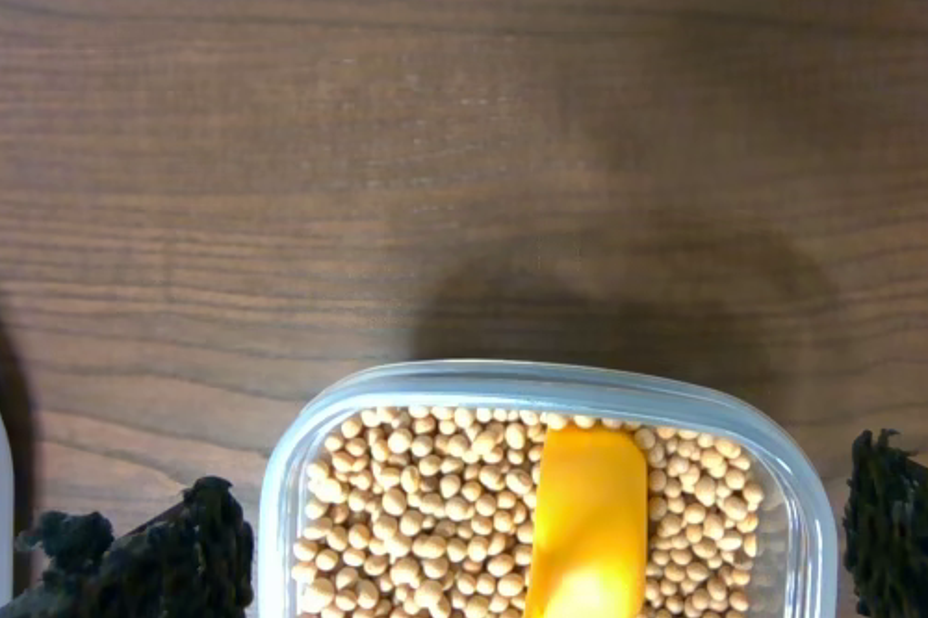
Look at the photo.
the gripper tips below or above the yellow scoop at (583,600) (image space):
above
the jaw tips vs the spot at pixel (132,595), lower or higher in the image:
higher
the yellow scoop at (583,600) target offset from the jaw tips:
right 15 mm, down 68 mm, forward 42 mm
